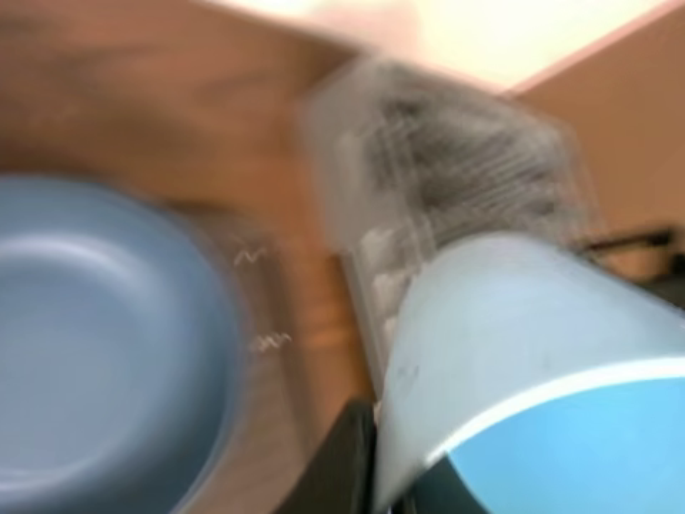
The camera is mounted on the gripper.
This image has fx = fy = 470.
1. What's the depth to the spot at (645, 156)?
746 millimetres
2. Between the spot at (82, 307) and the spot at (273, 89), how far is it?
282 millimetres
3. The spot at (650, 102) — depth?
738 millimetres
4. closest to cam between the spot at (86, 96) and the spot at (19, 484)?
the spot at (19, 484)
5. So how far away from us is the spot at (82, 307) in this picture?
299 millimetres
